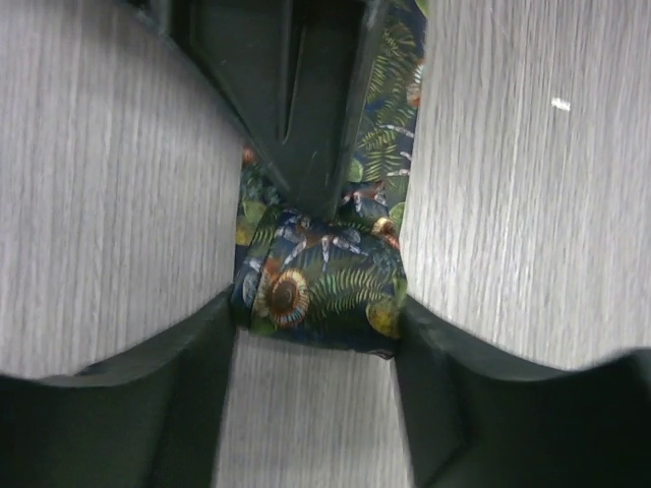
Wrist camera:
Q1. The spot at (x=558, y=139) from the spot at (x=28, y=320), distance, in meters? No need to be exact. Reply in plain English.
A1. The segment joining the spot at (x=558, y=139) and the spot at (x=28, y=320) has a length of 0.23 metres.

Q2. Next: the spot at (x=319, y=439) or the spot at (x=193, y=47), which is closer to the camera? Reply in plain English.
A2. The spot at (x=319, y=439) and the spot at (x=193, y=47) differ in depth, and the closer of them is the spot at (x=193, y=47).

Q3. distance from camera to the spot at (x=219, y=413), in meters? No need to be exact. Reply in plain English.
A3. The camera is separated from the spot at (x=219, y=413) by 0.12 metres.

